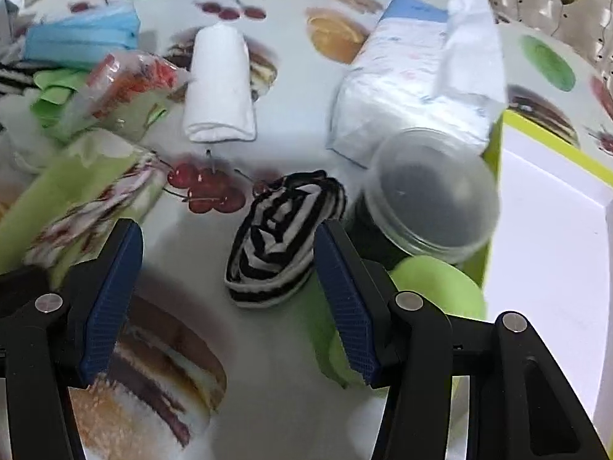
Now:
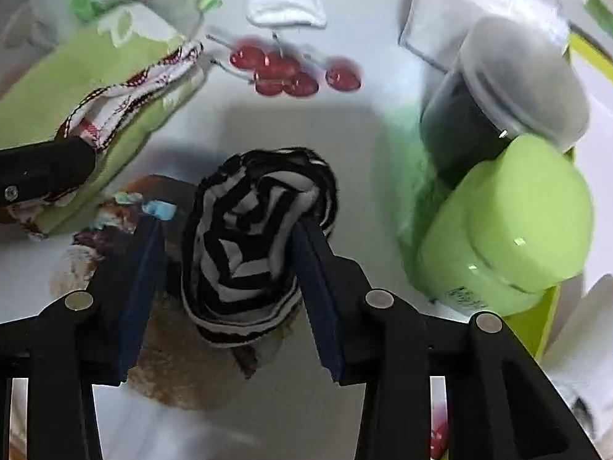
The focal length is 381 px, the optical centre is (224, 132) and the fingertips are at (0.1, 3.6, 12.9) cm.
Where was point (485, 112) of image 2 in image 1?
[385, 234]
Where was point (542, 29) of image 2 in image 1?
[459, 131]
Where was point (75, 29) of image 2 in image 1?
[48, 154]
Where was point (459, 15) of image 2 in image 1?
[378, 125]
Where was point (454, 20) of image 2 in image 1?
[374, 129]
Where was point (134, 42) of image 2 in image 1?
[100, 162]
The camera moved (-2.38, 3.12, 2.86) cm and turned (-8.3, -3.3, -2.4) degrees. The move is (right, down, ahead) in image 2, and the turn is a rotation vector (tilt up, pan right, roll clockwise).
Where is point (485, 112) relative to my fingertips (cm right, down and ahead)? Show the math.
Same point in image 1: (385, 234)
Lens distortion: too large to triangulate
Depth by eye ≈ 11.8 cm
Right of the camera ≈ 9.8 cm
Down from the camera ≈ -0.7 cm
Offset = (right, down, depth) − fingertips = (9.8, -0.7, 11.8) − (0.1, 3.6, 12.9) = (9.7, -4.3, -1.1) cm
Between the fingers? no
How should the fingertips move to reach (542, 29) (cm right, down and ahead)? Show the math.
Same point in image 1: (459, 131)
Lens distortion: too large to triangulate
Depth by eye ≈ 13.0 cm
Right of the camera ≈ 15.3 cm
Down from the camera ≈ -5.0 cm
Offset = (right, down, depth) − fingertips = (15.3, -5.0, 13.0) − (0.1, 3.6, 12.9) = (15.2, -8.6, 0.1) cm
Between the fingers? no
